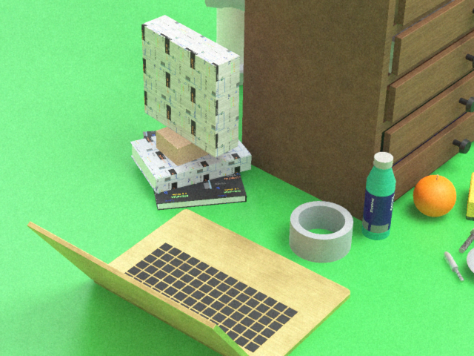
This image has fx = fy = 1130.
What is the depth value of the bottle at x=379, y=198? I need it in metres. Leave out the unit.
1.82
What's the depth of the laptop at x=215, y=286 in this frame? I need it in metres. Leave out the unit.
1.75
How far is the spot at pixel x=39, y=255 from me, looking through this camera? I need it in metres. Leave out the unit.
1.82
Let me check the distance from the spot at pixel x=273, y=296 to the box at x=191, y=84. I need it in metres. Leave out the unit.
0.39
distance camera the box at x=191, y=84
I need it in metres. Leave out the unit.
1.88
